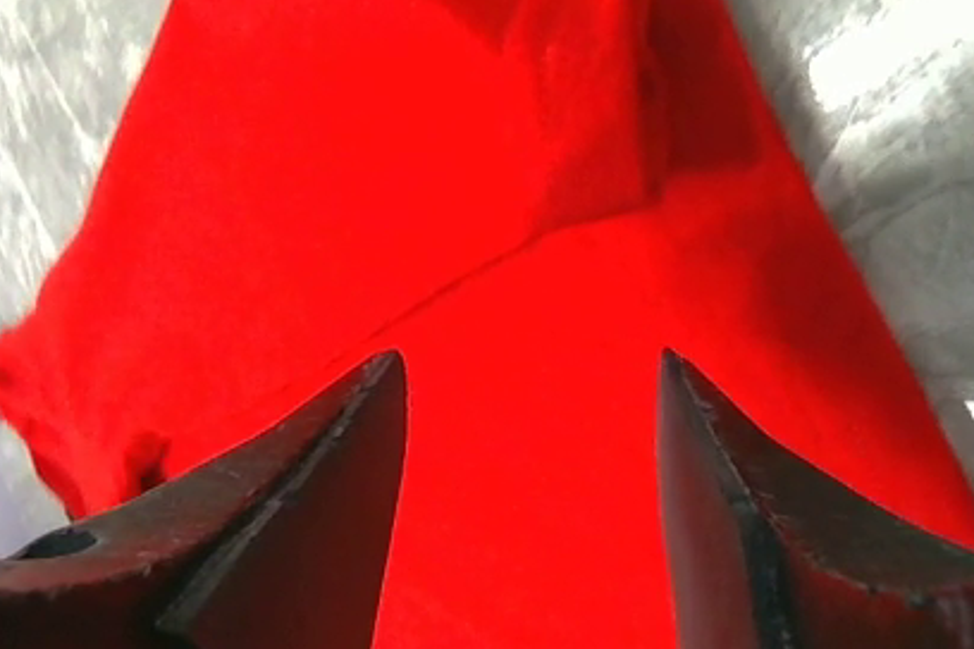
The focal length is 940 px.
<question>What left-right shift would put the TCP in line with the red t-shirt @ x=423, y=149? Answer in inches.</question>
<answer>Just about 1 in left.</answer>
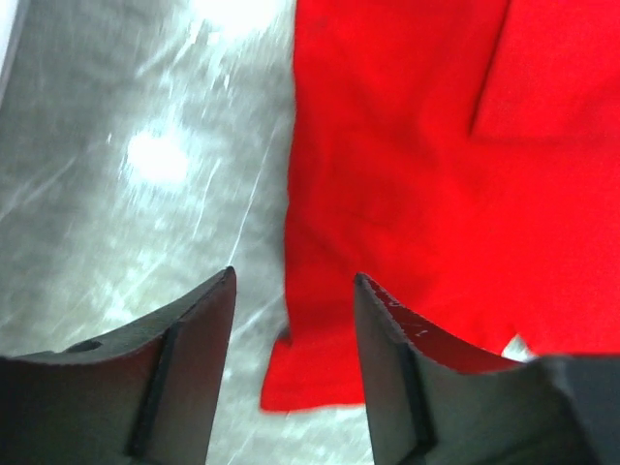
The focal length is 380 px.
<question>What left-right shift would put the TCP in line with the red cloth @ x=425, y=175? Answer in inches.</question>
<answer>Just about 3 in right.</answer>
